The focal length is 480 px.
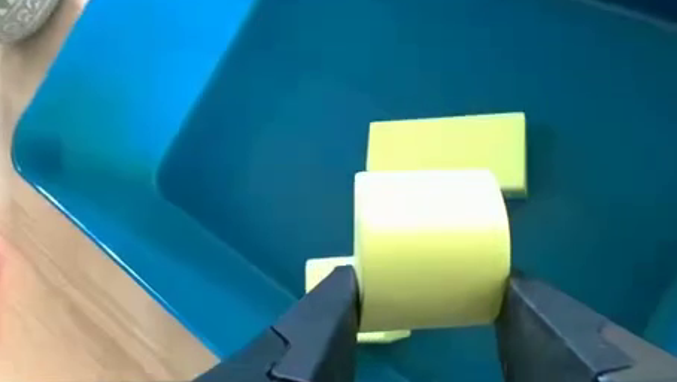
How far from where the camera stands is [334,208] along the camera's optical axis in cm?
21.4

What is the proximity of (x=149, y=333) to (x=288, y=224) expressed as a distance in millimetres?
90

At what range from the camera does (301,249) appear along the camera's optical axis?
216mm

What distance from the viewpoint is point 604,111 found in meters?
0.17

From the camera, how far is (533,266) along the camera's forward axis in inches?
6.83

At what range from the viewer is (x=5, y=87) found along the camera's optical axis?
1.131ft

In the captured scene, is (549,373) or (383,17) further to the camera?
(383,17)

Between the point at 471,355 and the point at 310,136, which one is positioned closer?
the point at 471,355

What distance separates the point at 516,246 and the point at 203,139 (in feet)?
0.54

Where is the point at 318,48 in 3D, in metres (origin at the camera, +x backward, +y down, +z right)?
(-0.237, -0.069, -0.009)

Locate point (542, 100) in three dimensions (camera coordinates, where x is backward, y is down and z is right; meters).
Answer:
(-0.186, -0.036, 0.080)

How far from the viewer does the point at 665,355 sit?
0.06 m

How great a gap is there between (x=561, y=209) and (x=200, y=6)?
192 millimetres

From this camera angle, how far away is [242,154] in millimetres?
242

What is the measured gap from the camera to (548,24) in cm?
19.1

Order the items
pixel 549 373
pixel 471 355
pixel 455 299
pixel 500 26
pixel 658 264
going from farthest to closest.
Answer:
pixel 500 26, pixel 471 355, pixel 658 264, pixel 455 299, pixel 549 373

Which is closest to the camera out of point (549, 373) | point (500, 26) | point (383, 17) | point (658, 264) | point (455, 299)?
point (549, 373)

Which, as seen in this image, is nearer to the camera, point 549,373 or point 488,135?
point 549,373

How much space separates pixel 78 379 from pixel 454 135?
0.22 metres

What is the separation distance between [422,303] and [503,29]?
0.15 meters

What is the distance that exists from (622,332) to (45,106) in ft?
0.75

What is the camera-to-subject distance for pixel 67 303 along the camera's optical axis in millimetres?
271

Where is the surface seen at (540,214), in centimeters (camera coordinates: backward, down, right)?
(-17.6, 0.9, 7.6)
